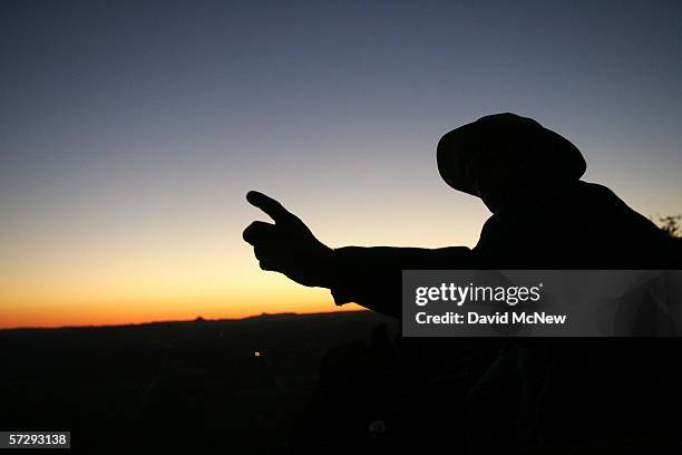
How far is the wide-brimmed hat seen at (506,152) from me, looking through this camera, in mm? 1236
